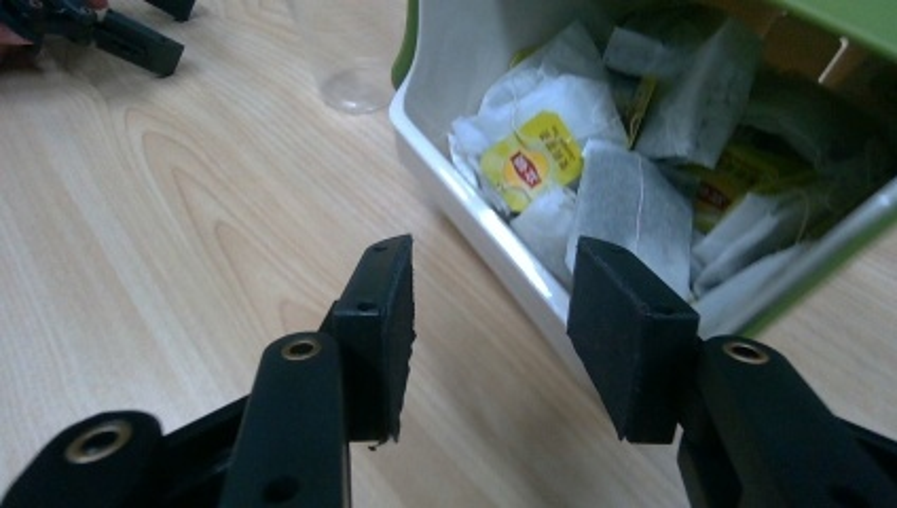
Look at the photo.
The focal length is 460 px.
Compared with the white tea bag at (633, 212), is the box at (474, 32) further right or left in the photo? left
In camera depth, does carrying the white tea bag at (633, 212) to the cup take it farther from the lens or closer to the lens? farther
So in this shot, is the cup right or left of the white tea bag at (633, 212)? left
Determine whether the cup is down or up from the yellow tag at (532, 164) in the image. up
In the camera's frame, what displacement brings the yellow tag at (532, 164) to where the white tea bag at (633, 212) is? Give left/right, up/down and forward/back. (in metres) right by 0.031 m, down by 0.018 m and back by 0.011 m
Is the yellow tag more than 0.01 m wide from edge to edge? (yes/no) yes
